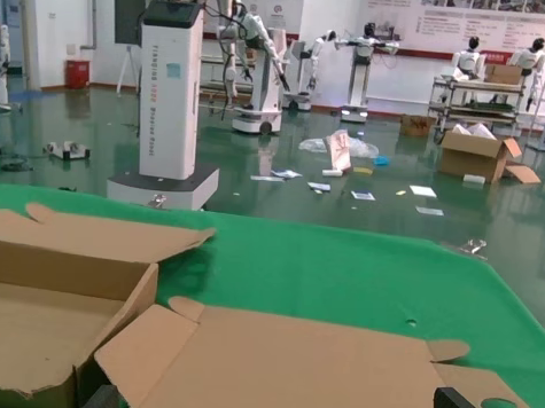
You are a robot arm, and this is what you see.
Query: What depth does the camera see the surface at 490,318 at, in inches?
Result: 22
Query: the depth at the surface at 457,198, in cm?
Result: 394
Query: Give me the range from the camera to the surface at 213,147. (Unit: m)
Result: 4.79
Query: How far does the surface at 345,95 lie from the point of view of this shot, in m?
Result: 6.67
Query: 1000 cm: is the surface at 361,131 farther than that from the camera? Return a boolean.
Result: false
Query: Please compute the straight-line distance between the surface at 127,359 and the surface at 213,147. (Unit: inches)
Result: 179
